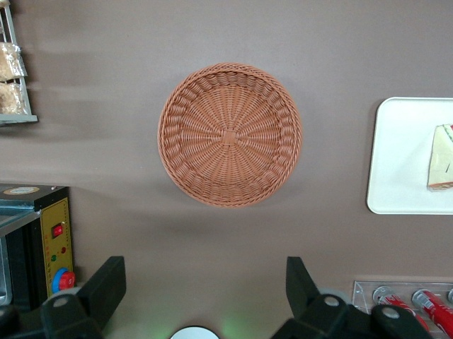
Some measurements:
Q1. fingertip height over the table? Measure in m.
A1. Around 0.466 metres.

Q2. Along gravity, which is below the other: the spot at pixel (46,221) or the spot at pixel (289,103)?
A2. The spot at pixel (289,103).

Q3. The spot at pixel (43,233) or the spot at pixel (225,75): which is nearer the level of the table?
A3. The spot at pixel (225,75).

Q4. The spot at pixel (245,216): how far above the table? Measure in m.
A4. Around 0.000 metres.

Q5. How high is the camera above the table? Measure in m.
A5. Around 0.616 metres.

